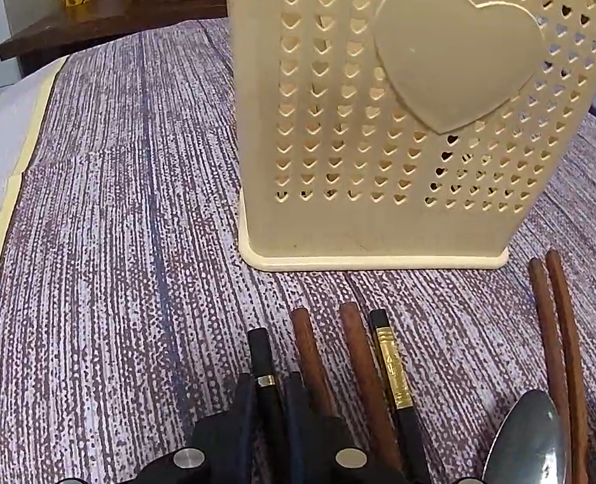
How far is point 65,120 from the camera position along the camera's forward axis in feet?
0.835

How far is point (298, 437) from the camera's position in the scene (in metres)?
0.082

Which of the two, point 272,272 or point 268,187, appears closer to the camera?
point 268,187

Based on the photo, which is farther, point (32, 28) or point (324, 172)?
point (32, 28)

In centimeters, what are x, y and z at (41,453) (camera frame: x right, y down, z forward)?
(-8.9, 7.1, 9.8)

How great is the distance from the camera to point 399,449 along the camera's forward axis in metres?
0.112

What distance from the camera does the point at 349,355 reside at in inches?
5.46

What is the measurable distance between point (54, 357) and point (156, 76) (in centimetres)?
27.1

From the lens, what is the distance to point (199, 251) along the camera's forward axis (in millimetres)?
170

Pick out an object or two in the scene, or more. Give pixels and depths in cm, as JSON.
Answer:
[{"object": "gold-banded black chopstick", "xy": [390, 371], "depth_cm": 12.9}, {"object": "cream holder", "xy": [406, 66], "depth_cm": 10.2}]

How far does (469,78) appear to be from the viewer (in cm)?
10.5

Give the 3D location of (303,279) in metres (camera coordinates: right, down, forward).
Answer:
(0.002, 0.016, 0.163)

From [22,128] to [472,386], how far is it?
1.122ft

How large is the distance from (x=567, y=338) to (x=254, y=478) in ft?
0.491

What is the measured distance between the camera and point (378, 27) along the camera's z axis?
0.093m

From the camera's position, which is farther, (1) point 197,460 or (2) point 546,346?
(2) point 546,346

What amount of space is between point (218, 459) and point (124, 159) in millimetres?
192

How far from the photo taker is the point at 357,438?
11.6cm
